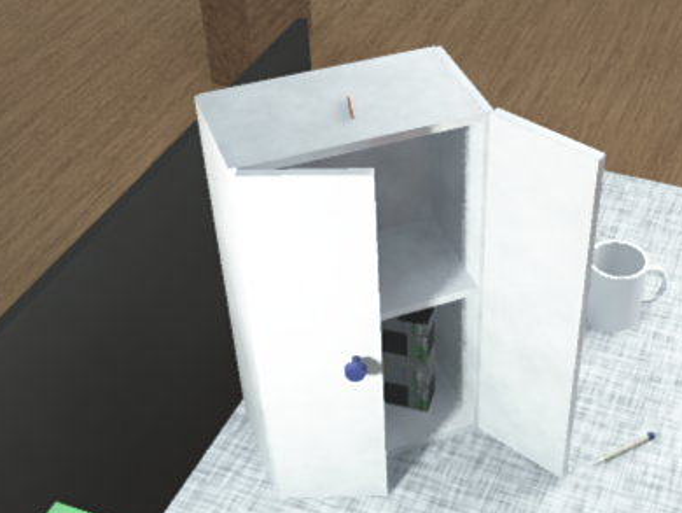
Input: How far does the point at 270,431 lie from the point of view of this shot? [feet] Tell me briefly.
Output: Estimated at 4.6 feet.
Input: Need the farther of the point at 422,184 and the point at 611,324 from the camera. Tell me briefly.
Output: The point at 611,324 is further away.
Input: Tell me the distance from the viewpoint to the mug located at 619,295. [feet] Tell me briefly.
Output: Roughly 5.3 feet.
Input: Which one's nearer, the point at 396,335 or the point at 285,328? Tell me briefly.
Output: The point at 285,328 is closer.
